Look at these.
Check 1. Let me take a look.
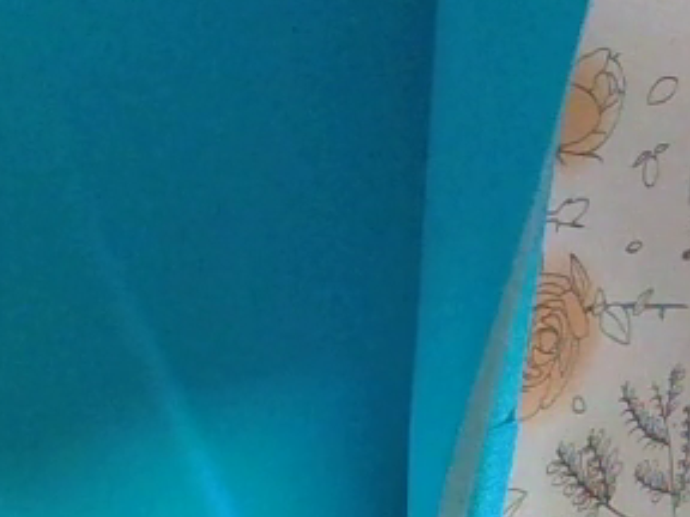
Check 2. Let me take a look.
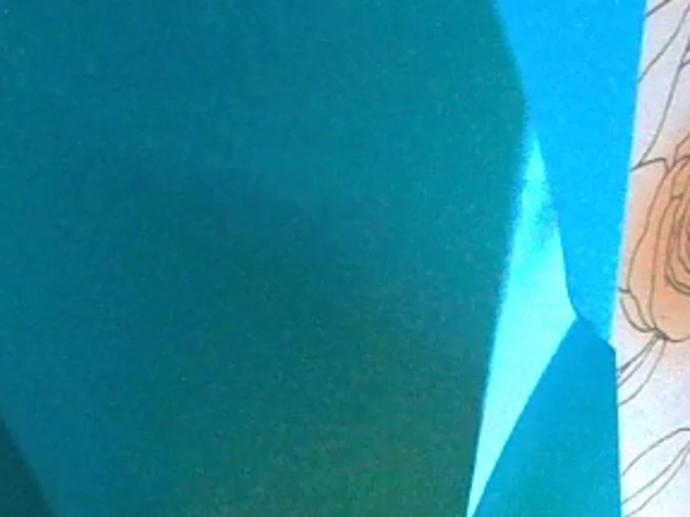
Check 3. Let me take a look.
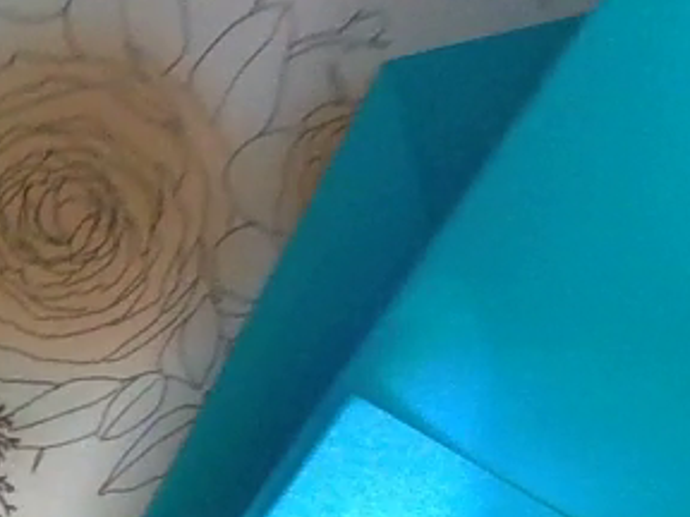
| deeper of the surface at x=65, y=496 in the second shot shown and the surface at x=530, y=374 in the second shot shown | the surface at x=530, y=374 in the second shot shown |
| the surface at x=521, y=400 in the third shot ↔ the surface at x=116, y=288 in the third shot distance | 0.055 m |
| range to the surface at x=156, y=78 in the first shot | 0.099 m |
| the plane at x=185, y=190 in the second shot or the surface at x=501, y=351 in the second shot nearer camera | the plane at x=185, y=190 in the second shot |
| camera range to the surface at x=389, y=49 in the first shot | 0.115 m |
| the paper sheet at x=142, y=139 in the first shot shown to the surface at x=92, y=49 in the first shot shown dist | 0.010 m |
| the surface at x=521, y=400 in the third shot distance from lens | 0.122 m |
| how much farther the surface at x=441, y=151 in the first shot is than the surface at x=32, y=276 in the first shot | 0.028 m |
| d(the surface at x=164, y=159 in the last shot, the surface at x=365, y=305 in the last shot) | 0.035 m |
